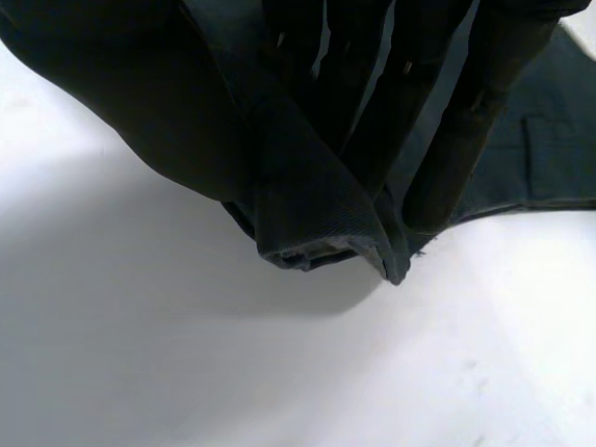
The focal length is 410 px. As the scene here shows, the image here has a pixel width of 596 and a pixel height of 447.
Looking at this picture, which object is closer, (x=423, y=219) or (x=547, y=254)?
(x=423, y=219)

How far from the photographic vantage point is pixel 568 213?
295 millimetres

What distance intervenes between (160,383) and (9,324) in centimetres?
4.9

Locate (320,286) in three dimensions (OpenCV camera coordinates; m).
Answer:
(0.010, 0.027, 0.180)

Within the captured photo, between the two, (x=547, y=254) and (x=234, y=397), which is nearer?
(x=234, y=397)

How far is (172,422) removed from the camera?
0.135 metres

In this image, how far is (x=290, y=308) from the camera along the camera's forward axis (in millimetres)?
170

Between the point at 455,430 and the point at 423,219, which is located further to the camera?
the point at 455,430

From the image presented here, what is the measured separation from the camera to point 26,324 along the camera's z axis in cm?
12.6

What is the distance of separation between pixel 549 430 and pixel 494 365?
0.047 meters

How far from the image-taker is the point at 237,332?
0.156 meters

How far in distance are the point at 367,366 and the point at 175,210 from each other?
0.104 meters

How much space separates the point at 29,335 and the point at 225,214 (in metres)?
0.079

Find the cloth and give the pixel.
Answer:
(314,225)

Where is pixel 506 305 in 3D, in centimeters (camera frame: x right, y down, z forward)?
(11.9, 4.7, 23.2)

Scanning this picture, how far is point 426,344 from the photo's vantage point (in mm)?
196

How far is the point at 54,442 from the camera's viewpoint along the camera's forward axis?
0.120m

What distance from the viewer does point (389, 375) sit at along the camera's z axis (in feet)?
0.593
